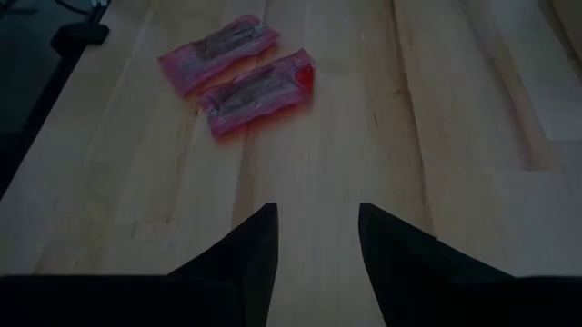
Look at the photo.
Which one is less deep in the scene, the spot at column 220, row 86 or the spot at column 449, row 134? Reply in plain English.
It looks like the spot at column 449, row 134 is nearer.
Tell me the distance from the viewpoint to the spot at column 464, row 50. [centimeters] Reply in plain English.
The camera is 26.6cm from the spot at column 464, row 50.
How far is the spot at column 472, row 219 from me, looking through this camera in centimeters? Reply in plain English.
19.6cm, roughly.
